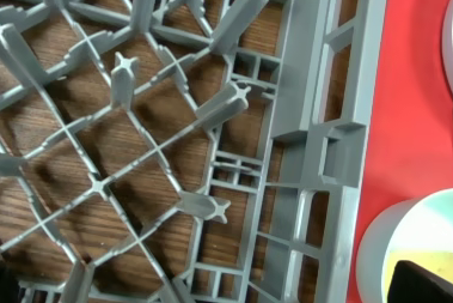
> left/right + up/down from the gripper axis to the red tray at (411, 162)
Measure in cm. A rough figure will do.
right: 16 cm, then down: 7 cm
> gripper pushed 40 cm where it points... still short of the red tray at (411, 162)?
no
